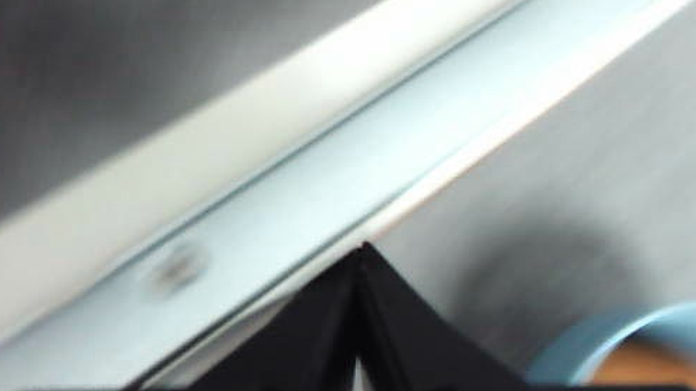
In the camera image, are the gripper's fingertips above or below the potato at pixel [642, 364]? Above.
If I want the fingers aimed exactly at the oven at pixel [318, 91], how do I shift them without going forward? Left 0.4 inches, then up 1.1 inches.
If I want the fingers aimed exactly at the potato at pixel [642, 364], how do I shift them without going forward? Right 4.3 inches, then down 3.9 inches.
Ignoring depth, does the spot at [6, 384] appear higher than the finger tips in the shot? No.
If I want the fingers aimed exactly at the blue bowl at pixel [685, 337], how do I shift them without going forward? Right 5.1 inches, then down 3.7 inches.
